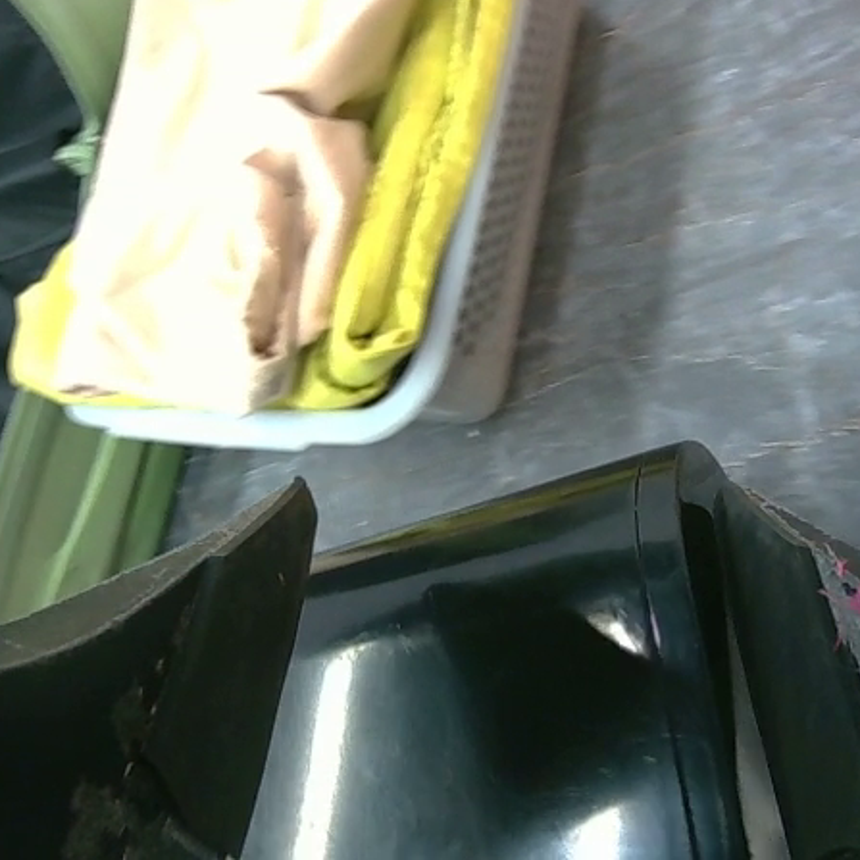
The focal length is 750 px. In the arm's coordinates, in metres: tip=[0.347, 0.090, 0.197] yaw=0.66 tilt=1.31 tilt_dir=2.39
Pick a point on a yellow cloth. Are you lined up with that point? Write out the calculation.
Yellow cloth: pixel (431, 120)
Where the gripper would land if lowered straight down: (528, 511)
Offset right in the picture: about -0.073 m
Offset up in the picture: about 0.180 m
Picture right, in the arm's axes = (cos(yaw), sin(yaw)) = (cos(0.66), sin(0.66)) = (0.790, 0.613)
Picture up, in the arm's axes = (-sin(yaw), cos(yaw)) = (-0.613, 0.790)
Move = offset right * picture right + offset up * picture up = -0.073 * (0.790, 0.613) + 0.180 * (-0.613, 0.790) = (-0.168, 0.097) m
Target = tip + move = (0.347, 0.090) + (-0.168, 0.097) = (0.179, 0.187) m
Distance to move = sqrt((-0.168)^2 + 0.097^2) = 0.194 m
Lined up (within 0.02 m)? 0.194 >= 0.02, so no
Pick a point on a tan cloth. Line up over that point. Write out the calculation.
Tan cloth: pixel (204, 283)
Where the gripper would land if lowered straight down: (528, 511)
Offset right in the picture: about -0.180 m
Offset up in the picture: about 0.132 m
Picture right, in the arm's axes = (cos(yaw), sin(yaw)) = (cos(0.66), sin(0.66)) = (0.790, 0.613)
Picture up, in the arm's axes = (-sin(yaw), cos(yaw)) = (-0.613, 0.790)
Move = offset right * picture right + offset up * picture up = -0.180 * (0.790, 0.613) + 0.132 * (-0.613, 0.790) = (-0.223, -0.006) m
Target = tip + move = (0.347, 0.090) + (-0.223, -0.006) = (0.124, 0.084) m
Distance to move = sqrt((-0.223)^2 + (-0.006)^2) = 0.223 m
Lined up to begin with (within 0.02 m)? 0.223 >= 0.02, so no
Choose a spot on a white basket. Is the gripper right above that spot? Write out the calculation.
White basket: pixel (460, 379)
Where the gripper would land if lowered straight down: (528, 511)
Offset right in the picture: about -0.097 m
Offset up in the picture: about 0.095 m
Picture right, in the arm's axes = (cos(yaw), sin(yaw)) = (cos(0.66), sin(0.66)) = (0.790, 0.613)
Picture up, in the arm's axes = (-sin(yaw), cos(yaw)) = (-0.613, 0.790)
Move = offset right * picture right + offset up * picture up = -0.097 * (0.790, 0.613) + 0.095 * (-0.613, 0.790) = (-0.135, 0.016) m
Target = tip + move = (0.347, 0.090) + (-0.135, 0.016) = (0.212, 0.106) m
Distance to move = sqrt((-0.135)^2 + 0.016^2) = 0.136 m
Lined up (within 0.02 m)? 0.136 >= 0.02, so no
